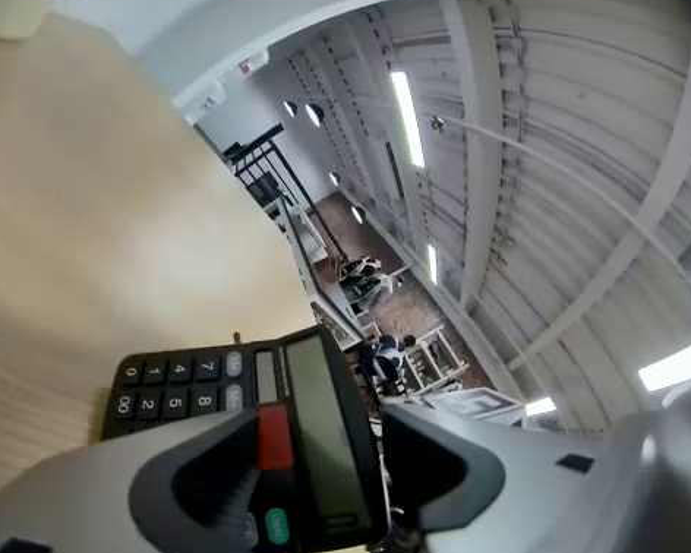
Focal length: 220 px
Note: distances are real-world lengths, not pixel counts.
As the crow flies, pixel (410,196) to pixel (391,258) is 1.45 meters.
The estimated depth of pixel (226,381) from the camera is 0.10 meters.
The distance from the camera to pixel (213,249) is 0.30 meters.
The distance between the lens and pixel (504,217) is 2.60 meters.
